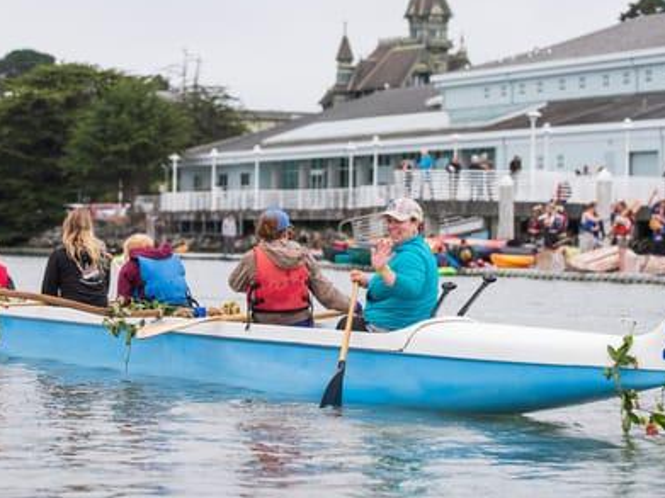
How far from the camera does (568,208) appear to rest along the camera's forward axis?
5900 centimetres

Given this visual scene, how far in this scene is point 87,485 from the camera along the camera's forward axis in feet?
38.7

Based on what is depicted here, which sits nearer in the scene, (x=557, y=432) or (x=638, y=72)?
(x=557, y=432)

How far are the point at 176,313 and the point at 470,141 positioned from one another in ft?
189

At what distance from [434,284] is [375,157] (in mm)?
60297

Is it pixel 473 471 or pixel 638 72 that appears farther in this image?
pixel 638 72

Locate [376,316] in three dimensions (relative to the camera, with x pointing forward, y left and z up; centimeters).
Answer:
(1537, -40, -61)

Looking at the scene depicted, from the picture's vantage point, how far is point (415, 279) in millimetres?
15104

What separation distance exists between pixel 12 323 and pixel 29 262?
5095 centimetres

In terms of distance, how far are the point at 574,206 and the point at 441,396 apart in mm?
44950

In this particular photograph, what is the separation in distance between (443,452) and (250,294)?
343cm

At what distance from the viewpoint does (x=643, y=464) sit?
13.3 m

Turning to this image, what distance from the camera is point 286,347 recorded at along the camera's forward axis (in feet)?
52.6

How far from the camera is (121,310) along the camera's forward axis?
17.7m

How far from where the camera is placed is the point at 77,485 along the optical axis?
11.8 meters

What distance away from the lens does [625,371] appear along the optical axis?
1364cm

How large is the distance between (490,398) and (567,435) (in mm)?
717

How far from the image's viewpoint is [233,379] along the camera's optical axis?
54.7 feet

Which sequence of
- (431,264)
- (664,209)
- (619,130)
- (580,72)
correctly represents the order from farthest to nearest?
(580,72), (619,130), (664,209), (431,264)

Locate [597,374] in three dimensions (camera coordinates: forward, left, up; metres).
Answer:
(13.87, -2.14, -1.01)

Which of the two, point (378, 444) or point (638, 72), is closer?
point (378, 444)

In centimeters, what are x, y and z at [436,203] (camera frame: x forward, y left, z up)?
(6382, -386, 171)

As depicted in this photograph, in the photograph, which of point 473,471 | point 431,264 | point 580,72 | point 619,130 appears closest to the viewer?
point 473,471
